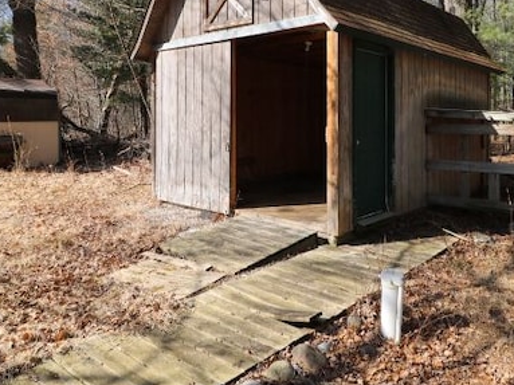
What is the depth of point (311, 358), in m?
3.318
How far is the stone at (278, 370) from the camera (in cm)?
315.2
